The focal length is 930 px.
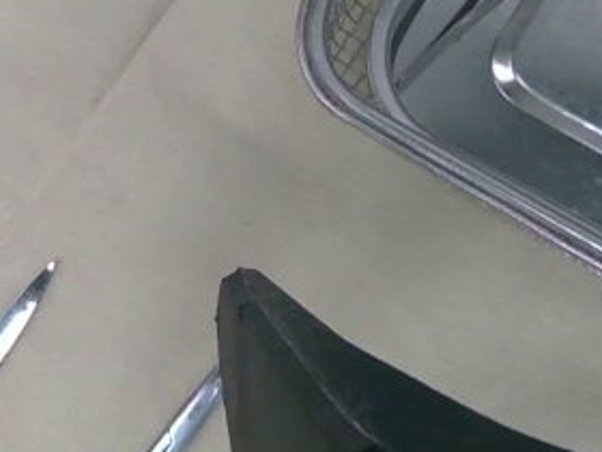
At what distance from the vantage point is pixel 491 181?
23.7 centimetres

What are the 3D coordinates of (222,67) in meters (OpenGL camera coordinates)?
(-0.026, 0.051, -0.302)

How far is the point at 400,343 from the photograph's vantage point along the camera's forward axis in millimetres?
300

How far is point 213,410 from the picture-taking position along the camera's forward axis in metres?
0.30

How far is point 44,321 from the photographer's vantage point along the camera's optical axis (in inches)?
11.87

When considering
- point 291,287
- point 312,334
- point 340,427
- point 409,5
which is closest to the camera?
point 340,427

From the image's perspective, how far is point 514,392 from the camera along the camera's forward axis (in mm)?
299

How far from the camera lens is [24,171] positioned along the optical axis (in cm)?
30.2

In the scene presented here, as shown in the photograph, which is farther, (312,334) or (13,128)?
(13,128)

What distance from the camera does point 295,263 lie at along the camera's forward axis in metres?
0.30

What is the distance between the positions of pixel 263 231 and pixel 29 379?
9.2cm

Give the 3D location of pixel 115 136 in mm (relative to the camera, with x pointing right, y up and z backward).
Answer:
(-61, 29, -302)

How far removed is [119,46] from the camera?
30.3 centimetres

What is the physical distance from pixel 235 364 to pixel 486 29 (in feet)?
0.64

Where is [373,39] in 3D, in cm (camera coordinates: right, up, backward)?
(1.8, 4.8, -24.8)

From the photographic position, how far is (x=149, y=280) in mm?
301

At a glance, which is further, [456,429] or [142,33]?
[142,33]

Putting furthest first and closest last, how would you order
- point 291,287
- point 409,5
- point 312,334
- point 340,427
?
point 291,287, point 409,5, point 312,334, point 340,427

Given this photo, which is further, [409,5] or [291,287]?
[291,287]

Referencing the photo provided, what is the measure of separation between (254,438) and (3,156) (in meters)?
0.21

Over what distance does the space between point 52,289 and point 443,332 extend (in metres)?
0.12

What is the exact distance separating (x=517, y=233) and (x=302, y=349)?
20.3 cm

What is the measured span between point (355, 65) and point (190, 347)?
11.0 centimetres
